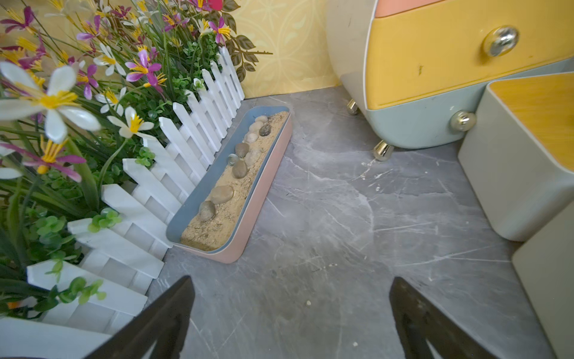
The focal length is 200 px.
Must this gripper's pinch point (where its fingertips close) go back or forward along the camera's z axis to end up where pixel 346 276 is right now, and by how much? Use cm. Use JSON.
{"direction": "forward", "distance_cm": 11.5}

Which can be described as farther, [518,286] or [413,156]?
[413,156]

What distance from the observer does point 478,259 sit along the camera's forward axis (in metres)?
0.19

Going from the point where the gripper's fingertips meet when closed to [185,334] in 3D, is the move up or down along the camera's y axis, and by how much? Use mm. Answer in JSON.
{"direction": "down", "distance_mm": 18}

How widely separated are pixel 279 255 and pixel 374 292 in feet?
0.34

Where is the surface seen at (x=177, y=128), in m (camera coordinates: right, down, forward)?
(-0.179, -0.069, 0.323)

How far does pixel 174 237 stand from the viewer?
242 mm

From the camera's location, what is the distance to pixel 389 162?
0.962 ft

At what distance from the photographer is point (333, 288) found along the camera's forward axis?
0.674 feet

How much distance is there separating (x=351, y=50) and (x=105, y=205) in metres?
0.31

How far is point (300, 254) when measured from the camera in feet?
0.77

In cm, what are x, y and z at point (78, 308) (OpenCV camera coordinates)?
(-18.7, 11.3, 17.8)

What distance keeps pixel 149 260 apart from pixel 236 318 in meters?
0.13

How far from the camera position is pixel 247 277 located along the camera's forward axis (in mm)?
231

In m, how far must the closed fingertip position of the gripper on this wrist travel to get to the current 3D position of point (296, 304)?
0.13

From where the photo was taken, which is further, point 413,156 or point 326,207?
point 413,156

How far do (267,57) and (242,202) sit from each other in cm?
36.4

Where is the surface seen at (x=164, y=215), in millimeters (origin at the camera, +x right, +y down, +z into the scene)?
(-168, 53, 272)

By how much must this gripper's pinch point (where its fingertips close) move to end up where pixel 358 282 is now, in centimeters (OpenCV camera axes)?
(7.2, 5.3, 10.9)

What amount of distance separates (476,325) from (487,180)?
135 mm

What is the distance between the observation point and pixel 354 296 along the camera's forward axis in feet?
0.65

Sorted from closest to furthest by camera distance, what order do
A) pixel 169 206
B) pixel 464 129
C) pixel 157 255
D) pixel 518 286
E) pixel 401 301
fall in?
pixel 401 301 → pixel 518 286 → pixel 464 129 → pixel 157 255 → pixel 169 206

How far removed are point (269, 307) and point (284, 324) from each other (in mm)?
21

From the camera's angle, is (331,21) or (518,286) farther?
(331,21)

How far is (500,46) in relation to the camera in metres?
0.18

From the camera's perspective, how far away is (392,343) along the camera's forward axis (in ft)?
0.56

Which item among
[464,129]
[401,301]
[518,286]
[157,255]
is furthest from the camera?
[157,255]
